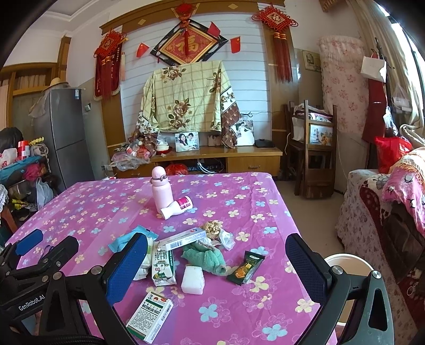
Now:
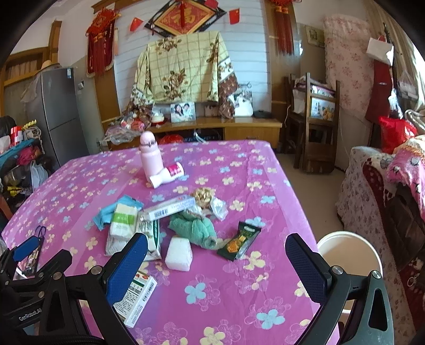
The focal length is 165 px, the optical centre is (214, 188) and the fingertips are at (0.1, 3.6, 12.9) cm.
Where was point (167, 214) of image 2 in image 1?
[181, 245]
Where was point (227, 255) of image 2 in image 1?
[235, 281]
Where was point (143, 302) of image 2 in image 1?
[161, 322]
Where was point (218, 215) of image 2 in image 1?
[226, 245]
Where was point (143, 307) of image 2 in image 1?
[161, 325]
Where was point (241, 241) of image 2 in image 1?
[247, 268]
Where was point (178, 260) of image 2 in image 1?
[193, 285]
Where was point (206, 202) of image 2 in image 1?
[216, 235]
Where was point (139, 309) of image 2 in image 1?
[157, 327]
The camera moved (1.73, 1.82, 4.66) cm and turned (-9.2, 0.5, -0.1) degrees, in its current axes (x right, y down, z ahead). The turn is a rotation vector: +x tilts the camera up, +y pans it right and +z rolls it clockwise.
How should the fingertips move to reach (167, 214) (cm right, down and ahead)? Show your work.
In image 1: (181, 245)
Lens distortion: small
Without the rotation = (181, 245) rotated by (9.2, -0.5, 0.1) degrees = (181, 217)
Disparity in x = 181 - 167 = 14 px
Pixels from centre = 181 - 214 = -33 px
Depth = (focal length * move right - pixels from centre * move ahead) / disparity = (165 * 1.73 - (-33) * 4.66) / 14 = (285.45 - (-153.78)) / 14 = 439.23 / 14 = 31.4 cm
Right of the camera ~ -9.2 cm
Down from the camera ~ 5.0 cm
From the fingertips = (right, down, depth) - fingertips = (-9.2, 5.0, 31.4) - (0.1, 3.6, 12.9) = (-9.3, 1.4, 18.5) cm
Would the fingertips close on that exact spot? no
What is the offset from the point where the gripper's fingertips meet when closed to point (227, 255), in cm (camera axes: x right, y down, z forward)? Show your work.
In image 1: (235, 281)
Lens distortion: too large to triangulate
Depth ~ 27.7 cm
Right of the camera ~ 2.4 cm
Down from the camera ~ 12.1 cm
From the fingertips = (right, down, depth) - fingertips = (2.4, 12.1, 27.7) - (0.1, 3.6, 12.9) = (2.3, 8.5, 14.8) cm
Would the fingertips close on that exact spot? no
